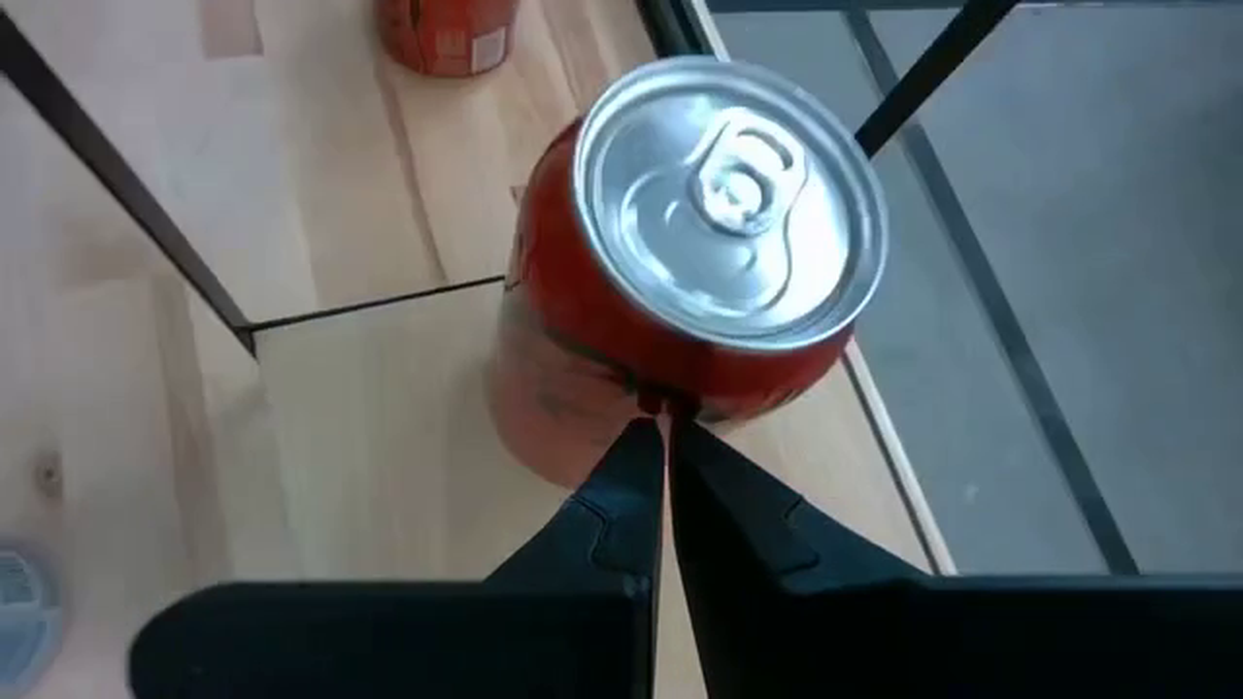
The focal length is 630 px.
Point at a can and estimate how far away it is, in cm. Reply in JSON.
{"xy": [702, 241], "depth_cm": 9.8}
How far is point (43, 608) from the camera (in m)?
0.183
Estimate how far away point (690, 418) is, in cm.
10.3
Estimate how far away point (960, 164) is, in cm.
152.0
